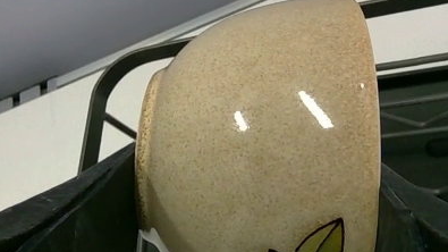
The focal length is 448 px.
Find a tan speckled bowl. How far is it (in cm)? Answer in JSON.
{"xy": [261, 149], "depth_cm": 10.4}
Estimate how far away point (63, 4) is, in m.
0.381
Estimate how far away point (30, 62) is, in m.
0.423
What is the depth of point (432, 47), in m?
0.318
